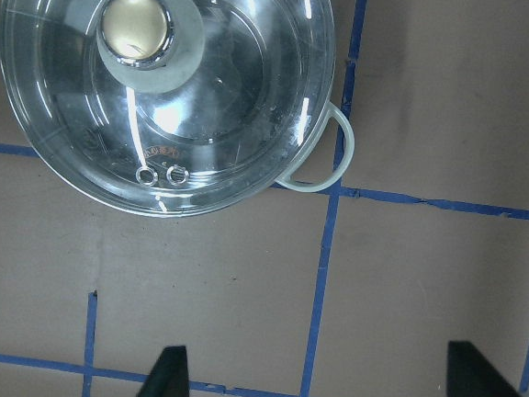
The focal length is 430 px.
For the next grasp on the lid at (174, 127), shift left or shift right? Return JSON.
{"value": "left"}
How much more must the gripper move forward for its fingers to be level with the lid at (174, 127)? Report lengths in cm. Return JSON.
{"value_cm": 23.6}
